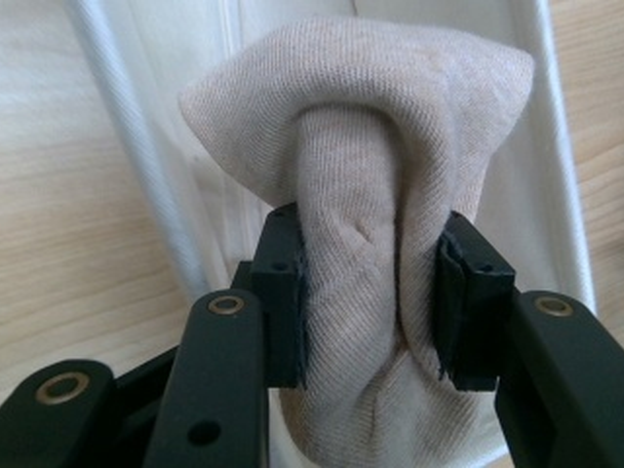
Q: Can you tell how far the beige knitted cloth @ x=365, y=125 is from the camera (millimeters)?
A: The camera is 89 millimeters from the beige knitted cloth @ x=365, y=125.
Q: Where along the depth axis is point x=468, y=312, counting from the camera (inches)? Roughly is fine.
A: I'd estimate 3 inches.
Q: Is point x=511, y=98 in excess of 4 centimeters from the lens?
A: yes
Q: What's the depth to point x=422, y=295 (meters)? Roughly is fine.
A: Its depth is about 0.09 meters.
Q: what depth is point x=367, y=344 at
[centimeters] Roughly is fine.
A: I'd estimate 9 centimeters.
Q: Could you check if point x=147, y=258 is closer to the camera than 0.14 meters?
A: no
